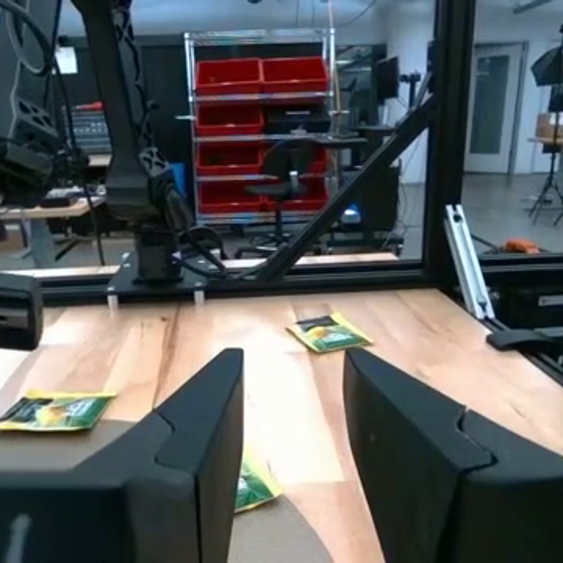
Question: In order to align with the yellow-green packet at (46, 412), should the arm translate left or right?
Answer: left

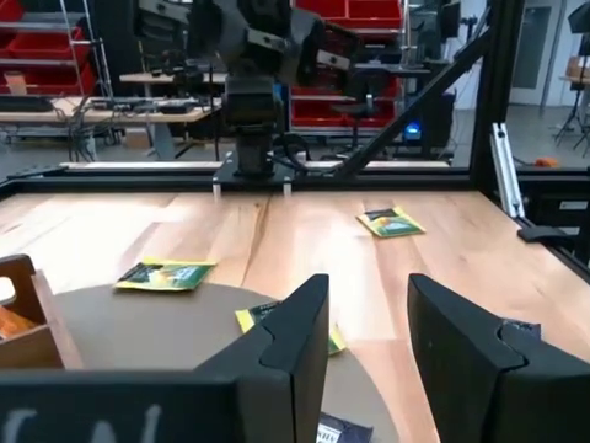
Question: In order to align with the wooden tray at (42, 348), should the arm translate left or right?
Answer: left

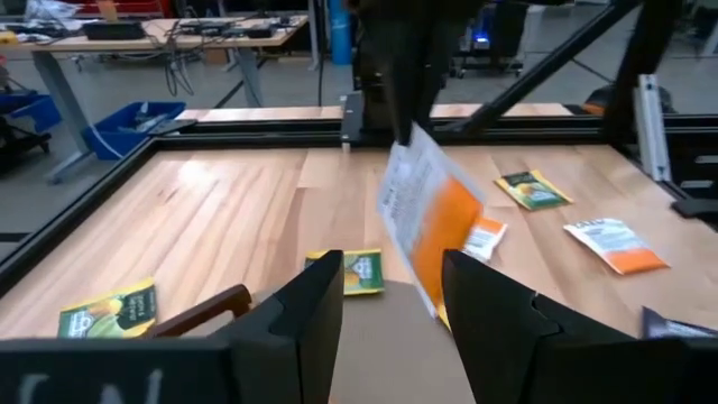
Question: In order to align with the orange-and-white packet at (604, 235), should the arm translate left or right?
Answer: right

